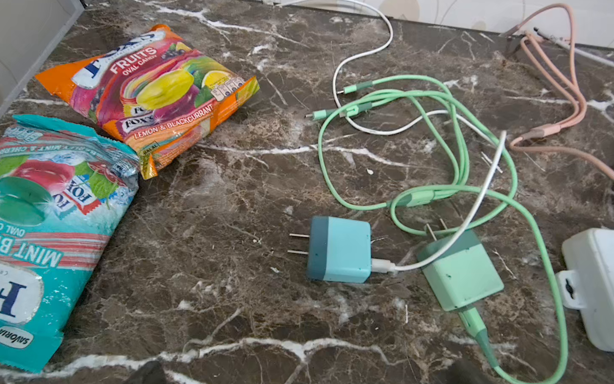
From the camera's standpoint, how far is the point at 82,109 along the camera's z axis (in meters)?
0.261

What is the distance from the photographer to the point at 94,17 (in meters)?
0.357

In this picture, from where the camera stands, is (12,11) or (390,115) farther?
(12,11)

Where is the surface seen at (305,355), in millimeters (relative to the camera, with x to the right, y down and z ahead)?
(-1, 106, 189)

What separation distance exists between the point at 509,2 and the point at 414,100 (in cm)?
22.1

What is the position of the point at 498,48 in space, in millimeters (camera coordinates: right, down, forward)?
(232, -160, 360)

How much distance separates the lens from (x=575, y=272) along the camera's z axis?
0.705 feet

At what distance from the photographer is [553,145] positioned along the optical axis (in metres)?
0.290

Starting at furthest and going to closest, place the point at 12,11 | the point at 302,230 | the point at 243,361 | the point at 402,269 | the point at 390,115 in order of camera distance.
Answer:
1. the point at 12,11
2. the point at 390,115
3. the point at 302,230
4. the point at 402,269
5. the point at 243,361

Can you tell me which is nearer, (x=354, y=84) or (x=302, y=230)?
(x=302, y=230)

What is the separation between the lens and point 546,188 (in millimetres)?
264

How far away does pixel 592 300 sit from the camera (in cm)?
19.9

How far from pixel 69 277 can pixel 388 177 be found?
0.844 feet

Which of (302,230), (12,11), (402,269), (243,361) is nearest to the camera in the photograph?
(243,361)

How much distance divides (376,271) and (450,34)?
0.313m

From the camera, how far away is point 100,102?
253 mm

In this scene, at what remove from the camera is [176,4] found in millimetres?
376

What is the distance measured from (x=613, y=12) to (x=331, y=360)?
522 millimetres

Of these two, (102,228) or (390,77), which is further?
(390,77)

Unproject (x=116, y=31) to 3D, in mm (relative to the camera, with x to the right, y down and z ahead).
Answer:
(-223, -175, 347)

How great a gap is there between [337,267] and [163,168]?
6.98 inches

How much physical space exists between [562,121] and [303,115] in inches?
10.35

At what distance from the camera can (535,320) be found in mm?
207
